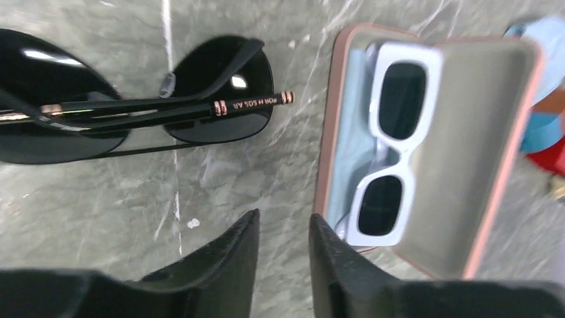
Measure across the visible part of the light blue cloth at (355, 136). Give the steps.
Real span ≈ 11.0 cm
Edges: (345, 215), (367, 57)
Span in the image = √((367 − 345)² + (215 − 57)²) = 160 px
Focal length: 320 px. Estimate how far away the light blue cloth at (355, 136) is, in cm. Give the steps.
Depth = focal length × real span ÷ span in the image = 320 × 11.0 ÷ 160 = 22.0 cm
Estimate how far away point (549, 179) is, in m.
0.43
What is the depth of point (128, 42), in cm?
14.8
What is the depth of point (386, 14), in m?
0.21
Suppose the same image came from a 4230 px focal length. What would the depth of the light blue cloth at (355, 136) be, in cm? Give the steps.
Depth = focal length × real span ÷ span in the image = 4230 × 11.0 ÷ 160 = 290.8 cm
